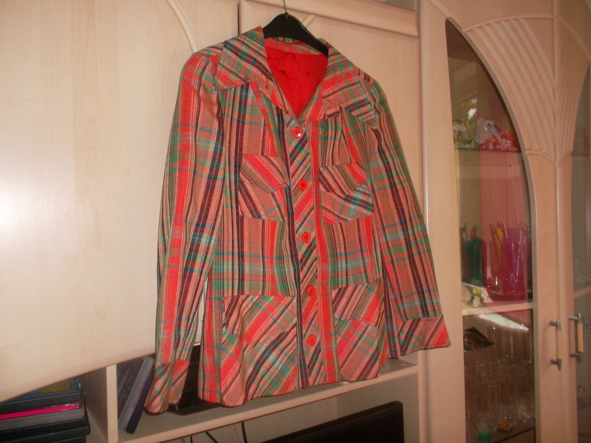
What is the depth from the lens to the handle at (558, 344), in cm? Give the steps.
Opposite edges: (556, 319), (558, 369)
Real size parallel to the image plane: about 12.6 cm
Size in pixels = sqrt((558 - 556)^2 + (369 - 319)^2) = 50 px
Focal length: about 480 px
Distance from the camera = focal length * real size / size in pixels = 480 * 12.6 / 50 = 121.0 cm
